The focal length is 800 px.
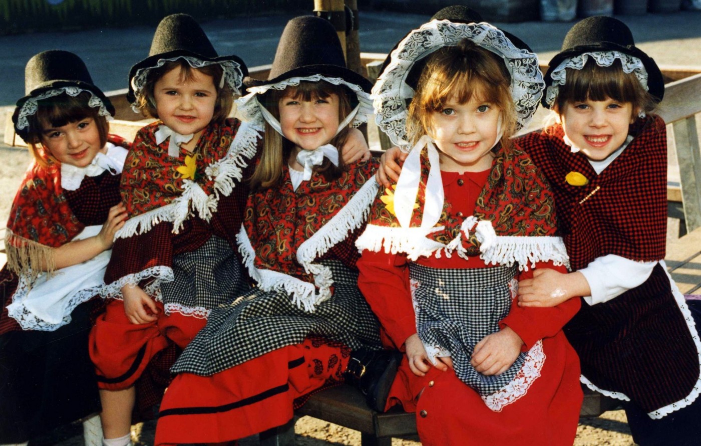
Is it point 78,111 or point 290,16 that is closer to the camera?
point 78,111

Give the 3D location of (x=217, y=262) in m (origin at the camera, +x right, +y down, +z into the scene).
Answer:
(-0.46, 0.14, 2.74)

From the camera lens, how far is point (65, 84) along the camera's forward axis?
8.84 feet

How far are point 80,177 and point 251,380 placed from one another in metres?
1.03

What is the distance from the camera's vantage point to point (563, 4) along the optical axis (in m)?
14.6

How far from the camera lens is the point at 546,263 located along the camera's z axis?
91.3 inches

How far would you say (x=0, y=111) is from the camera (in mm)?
8445

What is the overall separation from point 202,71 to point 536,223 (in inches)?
49.6

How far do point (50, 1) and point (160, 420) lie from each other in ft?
41.6

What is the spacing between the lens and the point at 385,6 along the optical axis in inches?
634

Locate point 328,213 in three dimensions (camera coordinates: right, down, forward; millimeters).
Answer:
(-71, -31, 2545)

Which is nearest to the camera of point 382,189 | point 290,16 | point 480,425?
point 480,425

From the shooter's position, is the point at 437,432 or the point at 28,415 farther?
the point at 28,415

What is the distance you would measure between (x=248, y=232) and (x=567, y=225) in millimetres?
1043

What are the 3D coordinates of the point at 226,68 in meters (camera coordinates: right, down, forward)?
(-0.45, -0.55, 2.86)

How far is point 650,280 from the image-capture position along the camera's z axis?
2.38 m

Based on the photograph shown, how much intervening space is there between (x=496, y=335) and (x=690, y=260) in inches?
62.9

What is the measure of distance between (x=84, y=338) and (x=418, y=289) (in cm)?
115

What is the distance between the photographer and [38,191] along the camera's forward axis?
2.75m

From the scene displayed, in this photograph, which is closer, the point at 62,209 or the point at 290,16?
the point at 62,209

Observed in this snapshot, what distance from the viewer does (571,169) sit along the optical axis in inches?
94.4

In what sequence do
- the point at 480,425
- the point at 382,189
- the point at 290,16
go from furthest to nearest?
the point at 290,16 > the point at 382,189 > the point at 480,425

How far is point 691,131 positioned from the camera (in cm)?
460
